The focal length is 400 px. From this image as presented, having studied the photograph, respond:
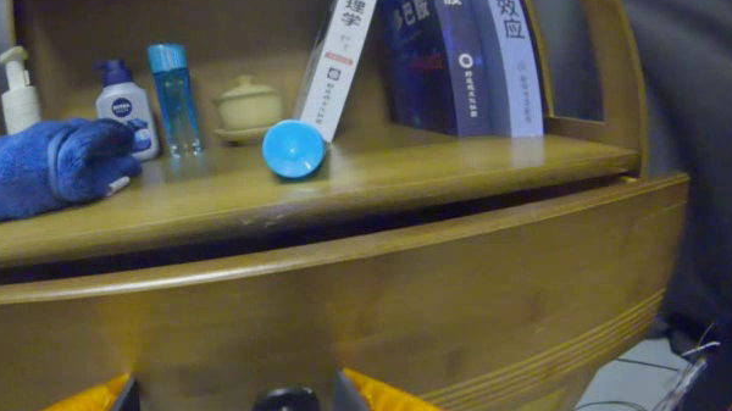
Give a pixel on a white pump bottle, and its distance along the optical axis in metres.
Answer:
(18,93), 0.283 metres

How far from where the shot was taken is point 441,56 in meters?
0.318

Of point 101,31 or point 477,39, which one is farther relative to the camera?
point 101,31

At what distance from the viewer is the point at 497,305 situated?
0.535ft

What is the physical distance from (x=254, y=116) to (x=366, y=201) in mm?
253

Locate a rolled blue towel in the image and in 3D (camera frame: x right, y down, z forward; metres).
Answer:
(10, 175), at (-0.193, -0.025, 0.157)

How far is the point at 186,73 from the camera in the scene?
14.40 inches

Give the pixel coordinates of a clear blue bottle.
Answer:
(175, 96)

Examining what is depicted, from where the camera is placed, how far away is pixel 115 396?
0.099 meters

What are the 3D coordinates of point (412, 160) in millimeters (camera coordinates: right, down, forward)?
(29, -30, 235)

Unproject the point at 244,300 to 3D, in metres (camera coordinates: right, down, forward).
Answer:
(-0.040, 0.037, 0.125)

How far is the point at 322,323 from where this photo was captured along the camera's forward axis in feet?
0.449

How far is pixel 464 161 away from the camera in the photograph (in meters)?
0.224

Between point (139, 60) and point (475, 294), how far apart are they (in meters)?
0.469

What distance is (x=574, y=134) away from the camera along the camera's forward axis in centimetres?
29.2

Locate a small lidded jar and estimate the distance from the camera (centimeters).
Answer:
(247, 106), 37.3 centimeters

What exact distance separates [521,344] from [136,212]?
201mm

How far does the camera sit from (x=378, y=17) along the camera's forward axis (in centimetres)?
42.8

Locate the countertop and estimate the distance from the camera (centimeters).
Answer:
(422, 179), 18.7 centimeters

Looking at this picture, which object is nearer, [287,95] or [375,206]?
[375,206]

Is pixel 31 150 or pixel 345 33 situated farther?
pixel 345 33

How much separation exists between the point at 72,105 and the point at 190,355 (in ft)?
1.475
